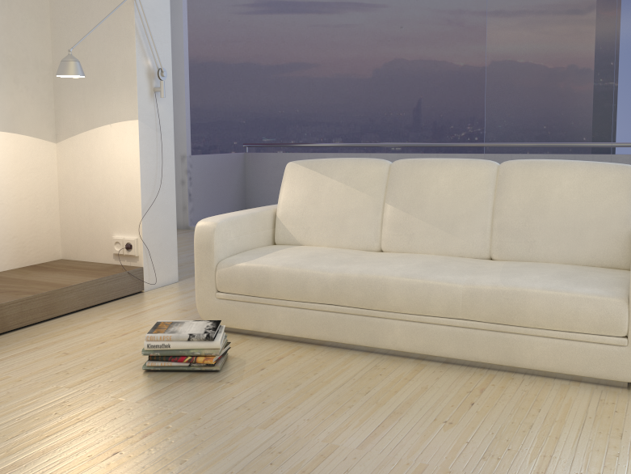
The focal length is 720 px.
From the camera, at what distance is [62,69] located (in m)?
3.75

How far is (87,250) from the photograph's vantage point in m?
4.74

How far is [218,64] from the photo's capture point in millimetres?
10664

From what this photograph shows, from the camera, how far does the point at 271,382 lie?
2.91m

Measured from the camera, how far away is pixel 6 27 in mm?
4335

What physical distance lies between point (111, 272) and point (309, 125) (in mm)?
7124

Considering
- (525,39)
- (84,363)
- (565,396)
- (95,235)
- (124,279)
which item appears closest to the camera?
(565,396)

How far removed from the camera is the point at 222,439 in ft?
7.78

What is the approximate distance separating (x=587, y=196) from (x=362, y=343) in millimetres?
1249

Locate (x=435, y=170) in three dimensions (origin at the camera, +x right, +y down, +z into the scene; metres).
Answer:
(0.62, -0.34, 3.70)

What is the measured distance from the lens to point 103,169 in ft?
15.0

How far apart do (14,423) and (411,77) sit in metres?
9.78

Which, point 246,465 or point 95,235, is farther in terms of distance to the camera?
point 95,235

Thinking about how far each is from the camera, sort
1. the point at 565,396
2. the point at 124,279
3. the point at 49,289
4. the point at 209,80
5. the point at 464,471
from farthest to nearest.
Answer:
the point at 209,80 > the point at 124,279 > the point at 49,289 > the point at 565,396 > the point at 464,471

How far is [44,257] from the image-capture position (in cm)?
472

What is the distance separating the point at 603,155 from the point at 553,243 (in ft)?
8.69

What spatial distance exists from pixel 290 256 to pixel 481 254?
95cm

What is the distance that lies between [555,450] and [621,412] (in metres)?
0.46

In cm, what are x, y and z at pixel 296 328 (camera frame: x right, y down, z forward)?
(-9, 44, 342)

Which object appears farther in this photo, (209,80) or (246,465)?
(209,80)

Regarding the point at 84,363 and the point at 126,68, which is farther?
the point at 126,68

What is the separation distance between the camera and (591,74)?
5607 millimetres

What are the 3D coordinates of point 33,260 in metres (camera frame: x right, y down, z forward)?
(-1.83, 0.15, 4.64)
